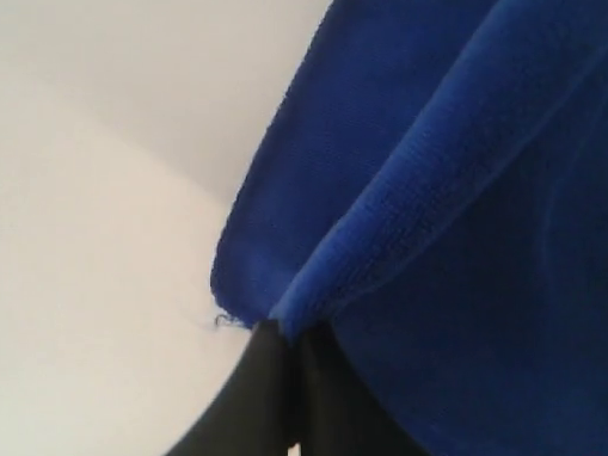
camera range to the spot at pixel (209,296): 8.9 inches.
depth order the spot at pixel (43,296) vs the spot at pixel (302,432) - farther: The spot at pixel (43,296).
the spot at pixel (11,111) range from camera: 10.5 inches.
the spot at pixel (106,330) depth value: 9.4 inches.
